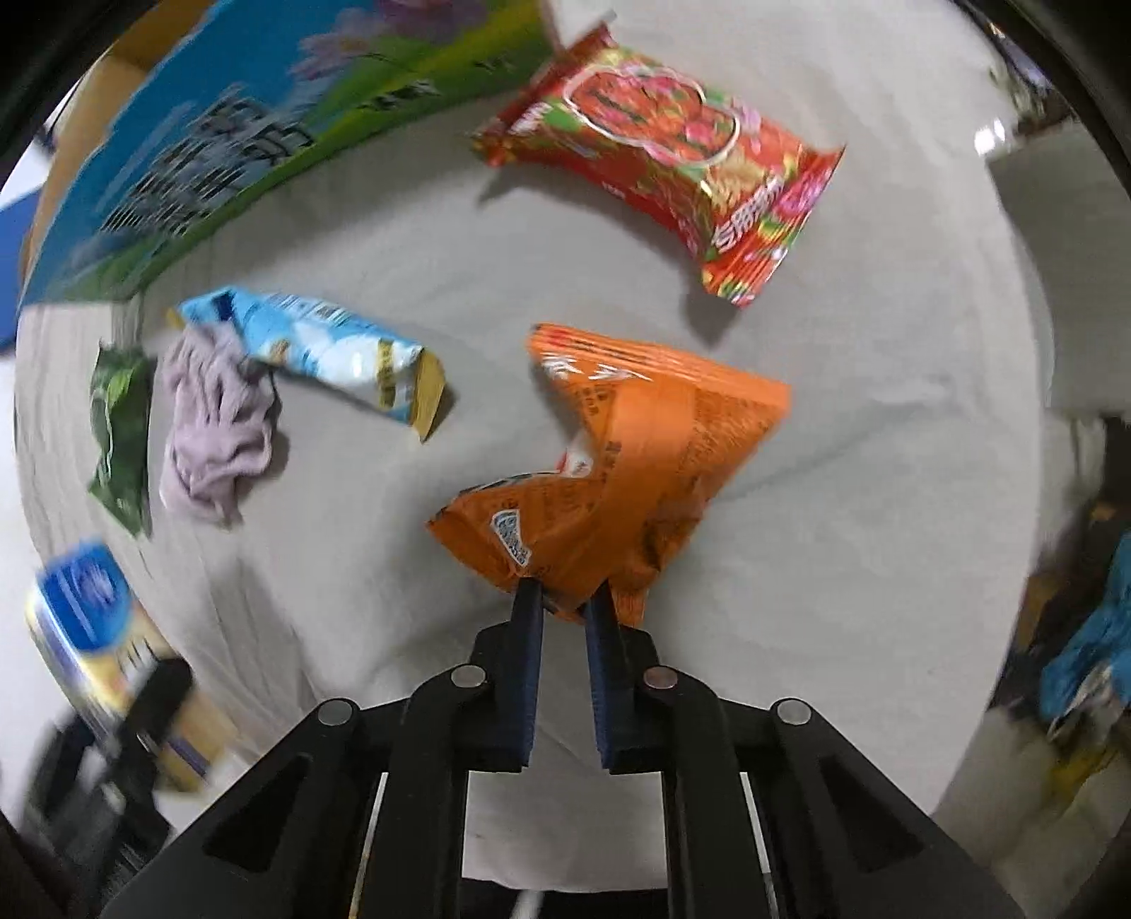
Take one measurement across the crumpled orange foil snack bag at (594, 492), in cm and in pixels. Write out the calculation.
Actual span ≈ 6.5 cm
Edges: (543, 587), (672, 348)
Apparent span = √((672 - 543)² + (587 - 348)²) = 272 px
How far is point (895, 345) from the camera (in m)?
0.109
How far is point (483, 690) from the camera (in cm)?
7.0
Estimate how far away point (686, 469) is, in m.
0.091
